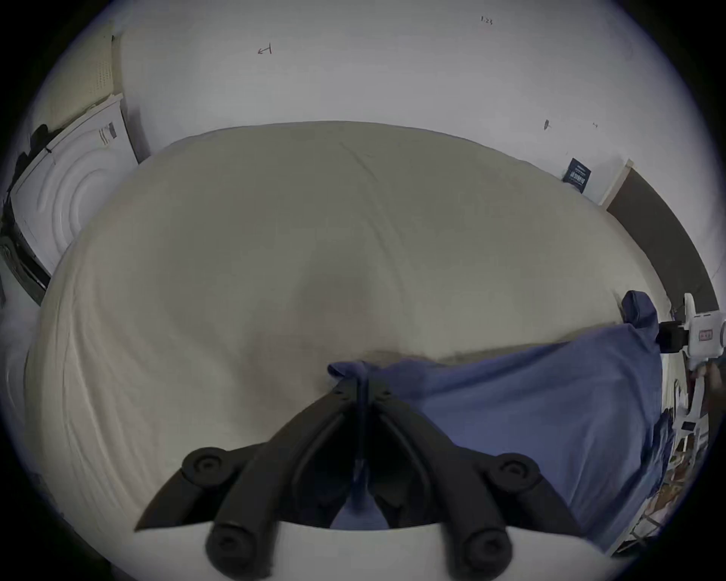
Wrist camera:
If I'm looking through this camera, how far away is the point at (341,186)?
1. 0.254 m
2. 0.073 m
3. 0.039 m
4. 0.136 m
1
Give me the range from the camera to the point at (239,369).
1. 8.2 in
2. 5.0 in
2
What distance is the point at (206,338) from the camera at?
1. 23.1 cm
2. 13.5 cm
2
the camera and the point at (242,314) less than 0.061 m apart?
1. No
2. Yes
1
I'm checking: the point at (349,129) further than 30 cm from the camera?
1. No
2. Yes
2
